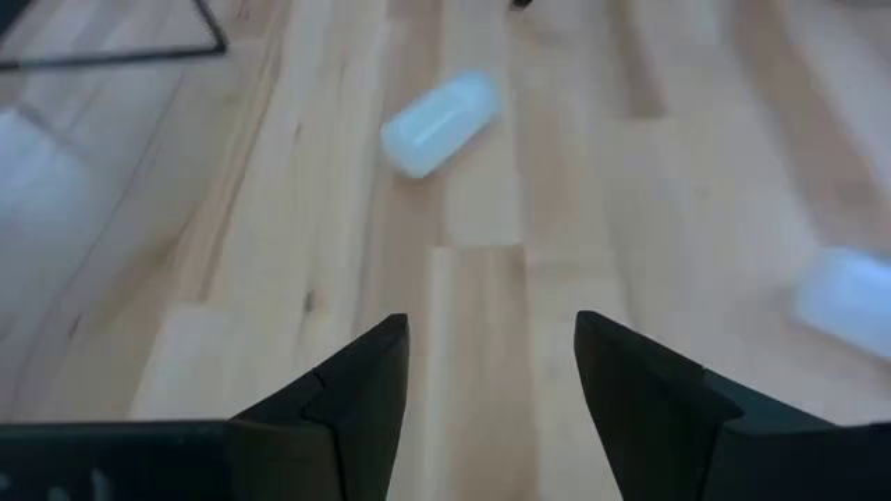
[request] How far does the hand need to go straight ahead to be even with the labelled white bottle @ (428, 131)? [inches] Tell me briefly.
[reply] That'd be 5.5 inches.
[request] Left or right: where is the labelled white bottle @ (428, 131) relative to the jaws? Tell me briefly.
[reply] It's left for the labelled white bottle @ (428, 131).
[request] In the end effector frame, what up/down move lines me up with the labelled white bottle @ (428, 131)? [inches] Tell me briefly.
[reply] Go 1.4 inches up.
